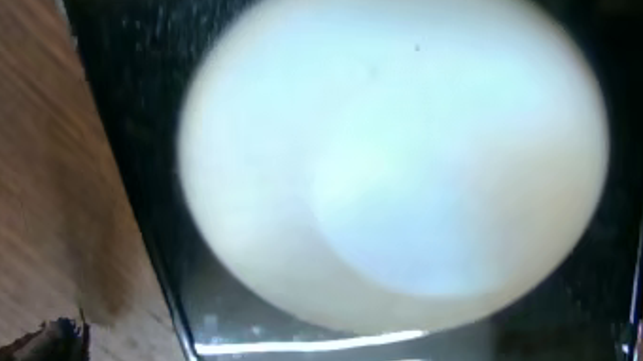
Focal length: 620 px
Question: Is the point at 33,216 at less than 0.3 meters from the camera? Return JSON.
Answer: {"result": true}

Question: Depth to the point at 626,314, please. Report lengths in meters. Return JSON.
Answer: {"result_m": 0.108}

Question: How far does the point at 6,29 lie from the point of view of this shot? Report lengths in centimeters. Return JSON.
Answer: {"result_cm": 9.5}

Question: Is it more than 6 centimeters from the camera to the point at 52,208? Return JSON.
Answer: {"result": true}

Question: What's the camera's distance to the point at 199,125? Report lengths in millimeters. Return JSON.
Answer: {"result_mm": 91}

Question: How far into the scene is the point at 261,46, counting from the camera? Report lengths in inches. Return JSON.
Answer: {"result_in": 3.3}

